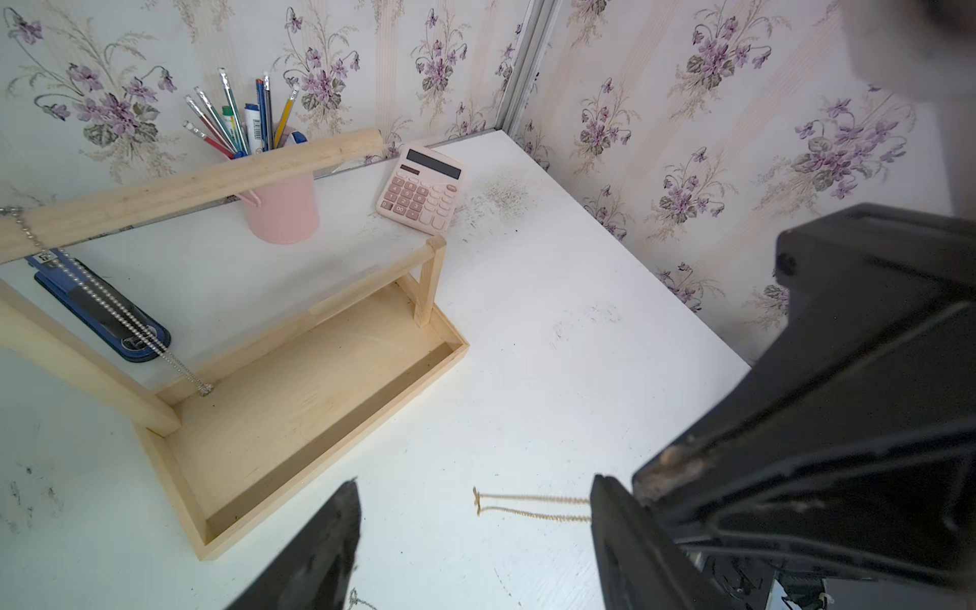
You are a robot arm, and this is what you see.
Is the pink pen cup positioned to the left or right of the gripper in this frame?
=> left
